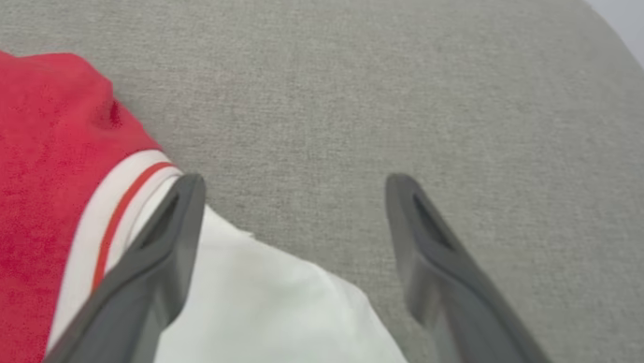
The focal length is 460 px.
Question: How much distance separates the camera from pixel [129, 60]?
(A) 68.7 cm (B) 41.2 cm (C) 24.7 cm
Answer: (C)

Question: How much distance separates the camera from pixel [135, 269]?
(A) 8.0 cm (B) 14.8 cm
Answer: (A)

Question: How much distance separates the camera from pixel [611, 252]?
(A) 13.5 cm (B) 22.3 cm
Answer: (B)

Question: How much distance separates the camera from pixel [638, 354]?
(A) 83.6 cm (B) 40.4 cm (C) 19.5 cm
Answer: (C)

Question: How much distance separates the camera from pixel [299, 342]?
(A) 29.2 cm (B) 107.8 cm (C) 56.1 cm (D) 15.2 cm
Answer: (D)

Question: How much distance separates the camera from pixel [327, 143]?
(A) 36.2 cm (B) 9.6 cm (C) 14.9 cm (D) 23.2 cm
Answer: (D)

